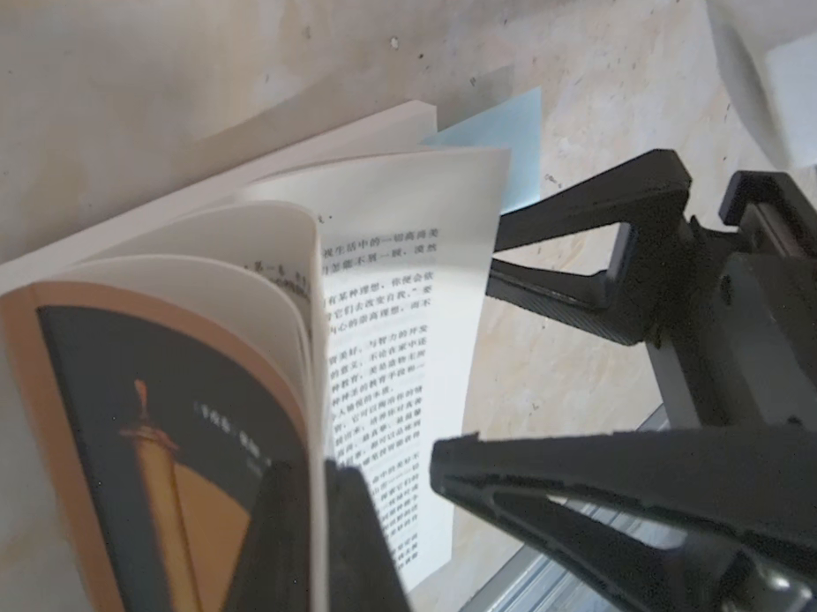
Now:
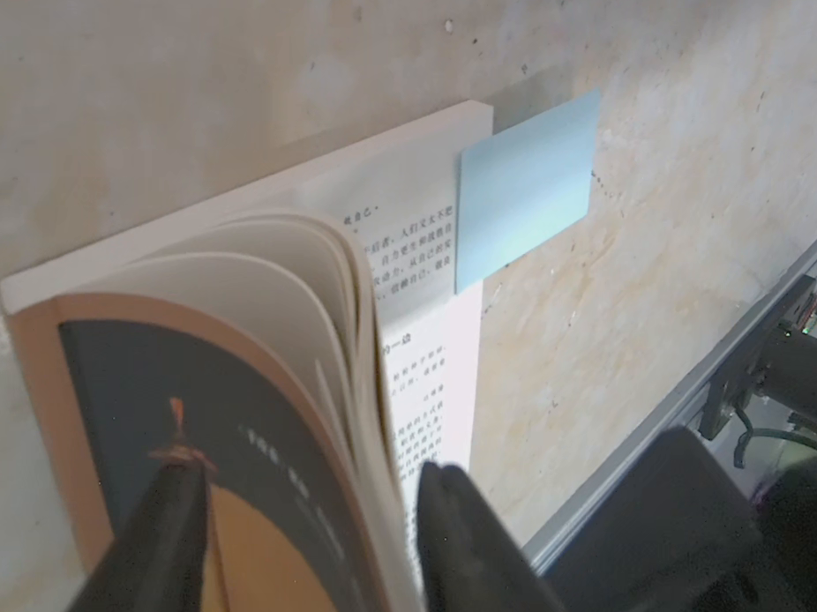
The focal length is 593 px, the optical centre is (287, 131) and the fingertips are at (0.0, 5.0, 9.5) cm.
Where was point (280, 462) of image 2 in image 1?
[241, 438]
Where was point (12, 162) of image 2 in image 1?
[3, 158]
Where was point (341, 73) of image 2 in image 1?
[295, 84]
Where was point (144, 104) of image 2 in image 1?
[115, 110]
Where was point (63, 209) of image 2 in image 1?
[46, 200]
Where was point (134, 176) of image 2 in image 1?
[108, 173]
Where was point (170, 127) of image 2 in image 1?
[139, 130]
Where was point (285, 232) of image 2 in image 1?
[243, 220]
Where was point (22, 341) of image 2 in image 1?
[5, 322]
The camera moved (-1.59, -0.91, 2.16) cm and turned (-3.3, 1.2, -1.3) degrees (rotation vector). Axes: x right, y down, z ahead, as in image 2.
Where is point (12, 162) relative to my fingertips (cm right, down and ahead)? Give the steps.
Match in image 1: (3, 158)
Lens distortion: small
With the camera's turn undone = (3, 158) rotated by (3.3, -1.2, 1.3) degrees = (-12, 117)
Disparity in y = 117 - 162 = -45 px
Pixels from centre = 117 - 131 = -14 px
Depth = (focal length · move down - pixels from centre · move ahead) / disparity = (593 · (-0.91) - (-14) · 2.16) / (-45) = (-539.63 - (-30.24)) / (-45) = -509.39 / (-45) = 11.3 cm
Right of the camera = (x - centre x) · depth / focal length = (12 - 287) · 11.3 / 593 = -5.2 cm
Down from the camera = (y - centre y) · depth / focal length = (162 - 131) · 11.3 / 593 = 0.6 cm
From the fingertips = (right, down, depth) - fingertips = (-5.2, 0.6, 11.3) - (0.0, 5.0, 9.5) = (-5.2, -4.4, 1.8) cm
Between the fingers? no
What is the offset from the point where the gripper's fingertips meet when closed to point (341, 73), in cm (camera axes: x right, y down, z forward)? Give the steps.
Match in image 1: (295, 84)
Lens distortion: small
With the camera's turn undone = (295, 84) rotated by (3.3, -1.2, 1.3) degrees = (284, 49)
Disparity in x = 284 - 341 = -57 px
Pixels from centre = 284 - 287 = -3 px
Depth = (focal length · move right - pixels from centre · move ahead) / disparity = (593 · (-1.59) - (-3) · 2.16) / (-57) = (-942.87 - (-6.48)) / (-57) = -936.39 / (-57) = 16.4 cm
Right of the camera = (x - centre x) · depth / focal length = (341 - 287) · 16.4 / 593 = 1.5 cm
Down from the camera = (y - centre y) · depth / focal length = (73 - 131) · 16.4 / 593 = -1.6 cm
From the fingertips = (right, down, depth) - fingertips = (1.5, -1.6, 16.4) - (0.0, 5.0, 9.5) = (1.5, -6.6, 6.9) cm
Between the fingers? no
